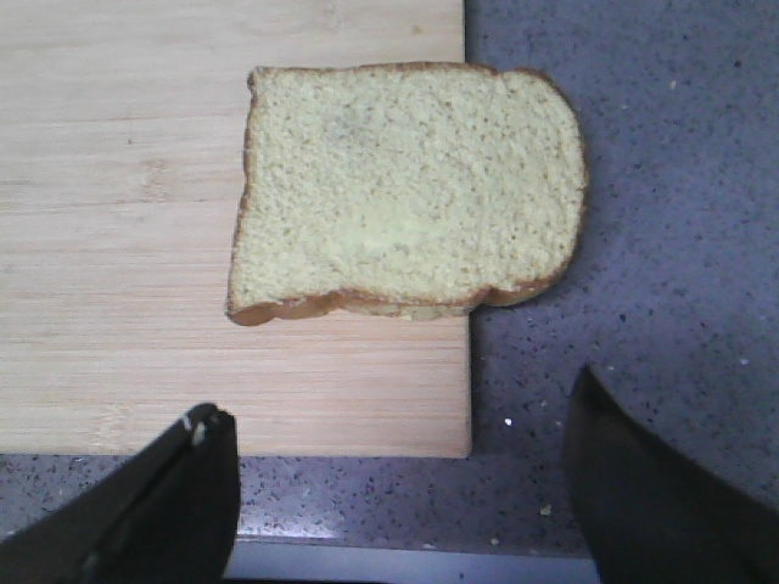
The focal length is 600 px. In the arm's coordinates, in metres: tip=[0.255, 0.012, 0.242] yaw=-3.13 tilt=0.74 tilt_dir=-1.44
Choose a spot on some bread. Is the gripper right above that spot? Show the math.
Bread: pixel (415, 189)
Where the gripper would land: (437, 480)
Offset right in the picture ≈ -0.002 m
Offset up in the picture ≈ 0.110 m
Picture right, in the arm's axes = (cos(yaw), sin(yaw)) = (cos(-3.13), sin(-3.13)) = (-1.000, -0.012)
Picture up, in the arm's axes = (-sin(yaw), cos(yaw)) = (0.012, -1.000)
Move = offset right × picture right + offset up × picture up = -0.002 × (-1.000, -0.012) + 0.110 × (0.012, -1.000) = (0.003, -0.110) m
Goal = tip + move = (0.255, 0.012) + (0.003, -0.110) = (0.258, -0.098) m
Length of the move = √(0.003² + (-0.110)²) = 0.110 m
Lined up (within 0.02 m)? 0.110 ≥ 0.02, so no
